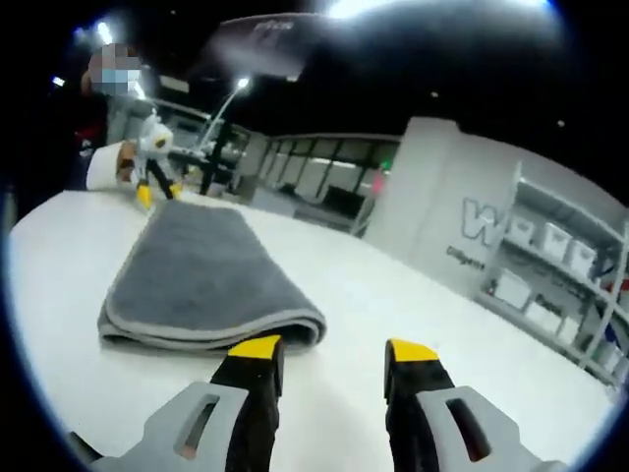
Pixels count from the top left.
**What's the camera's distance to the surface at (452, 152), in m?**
Approx. 2.21 metres

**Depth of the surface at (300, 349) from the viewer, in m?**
Approx. 0.16 metres

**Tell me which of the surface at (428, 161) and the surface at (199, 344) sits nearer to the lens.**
The surface at (199, 344)

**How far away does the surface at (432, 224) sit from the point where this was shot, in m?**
Approx. 2.36 metres

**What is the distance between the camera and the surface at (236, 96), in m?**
Approx. 0.50 metres

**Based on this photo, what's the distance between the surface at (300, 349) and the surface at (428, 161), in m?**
Approx. 2.73 metres

